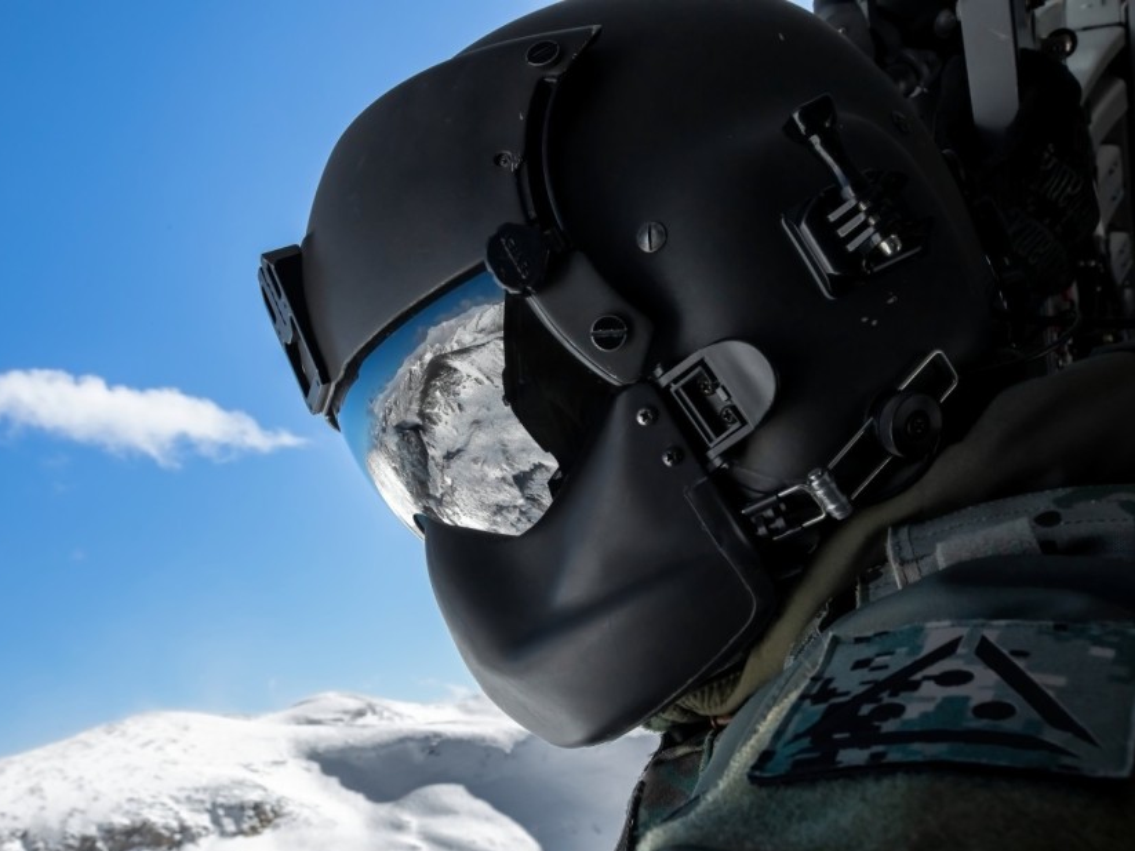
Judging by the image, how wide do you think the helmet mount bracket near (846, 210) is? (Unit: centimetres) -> ~5 centimetres.
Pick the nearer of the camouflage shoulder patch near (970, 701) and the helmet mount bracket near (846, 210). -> The camouflage shoulder patch.
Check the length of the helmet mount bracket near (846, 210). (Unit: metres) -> ~0.08 metres.
